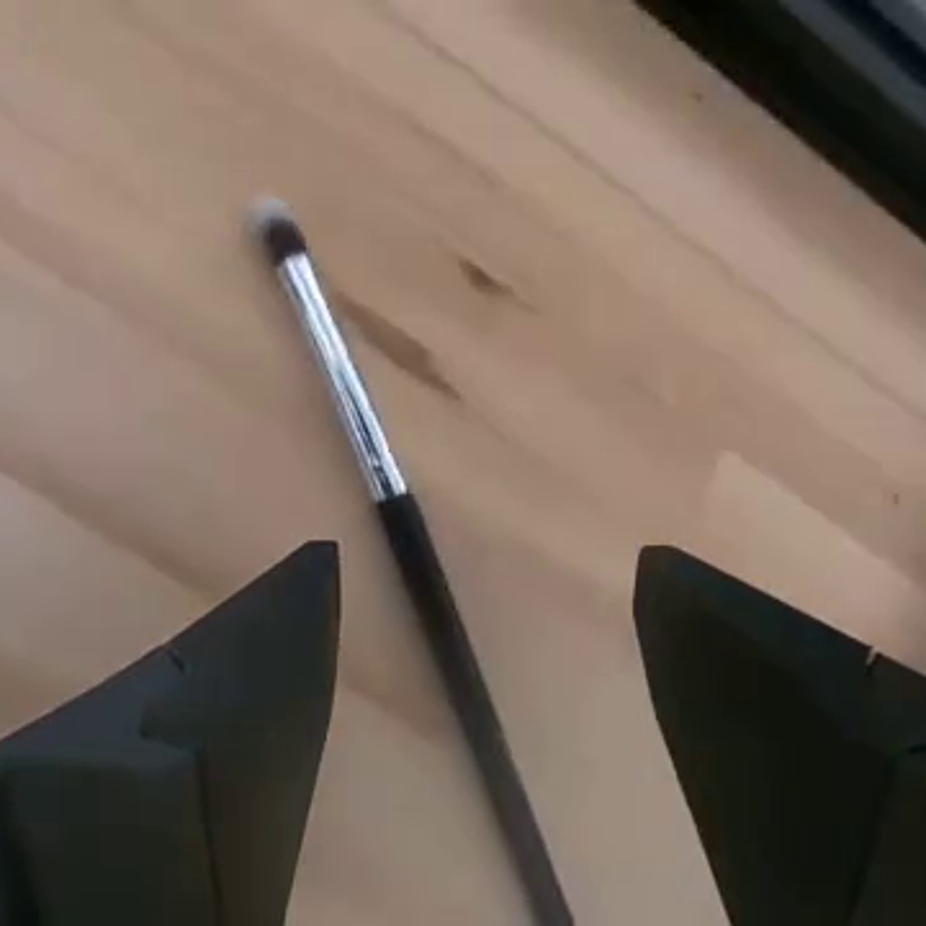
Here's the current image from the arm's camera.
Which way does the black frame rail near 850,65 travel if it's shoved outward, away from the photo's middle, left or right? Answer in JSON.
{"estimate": "right"}
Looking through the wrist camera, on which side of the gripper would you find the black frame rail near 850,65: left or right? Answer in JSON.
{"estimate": "right"}
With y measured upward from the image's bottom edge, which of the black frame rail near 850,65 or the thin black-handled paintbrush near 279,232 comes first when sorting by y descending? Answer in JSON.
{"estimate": "the black frame rail"}
